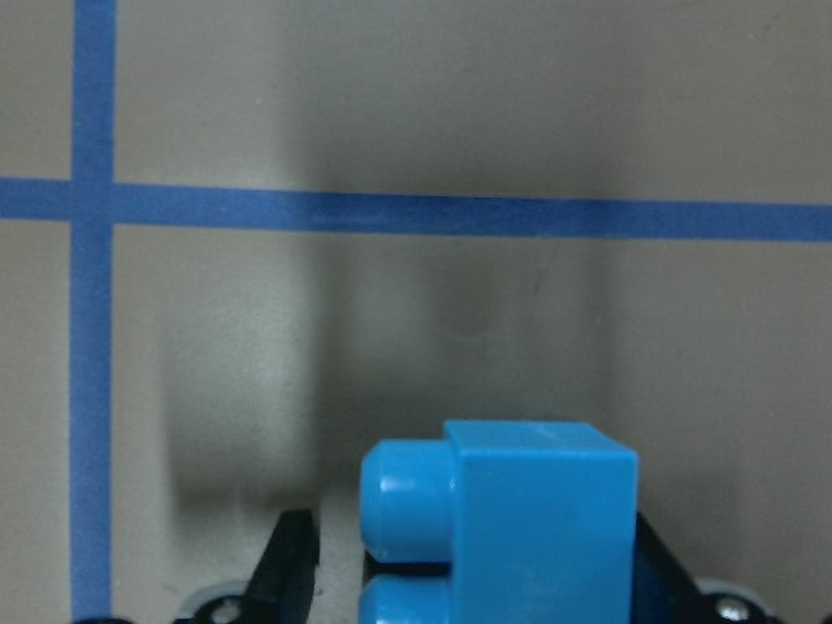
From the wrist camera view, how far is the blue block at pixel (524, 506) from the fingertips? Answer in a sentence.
The gap between the jaw tips and the blue block at pixel (524, 506) is about 42 mm.
